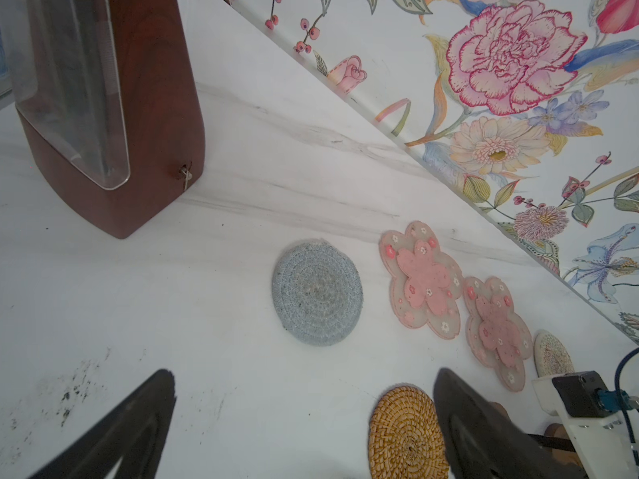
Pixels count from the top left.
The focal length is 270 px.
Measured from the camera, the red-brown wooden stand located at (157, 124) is 17 centimeters away.
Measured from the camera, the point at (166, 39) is 13 centimeters away.
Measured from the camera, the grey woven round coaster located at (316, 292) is 29 centimeters away.
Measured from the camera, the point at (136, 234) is 23 centimeters away.
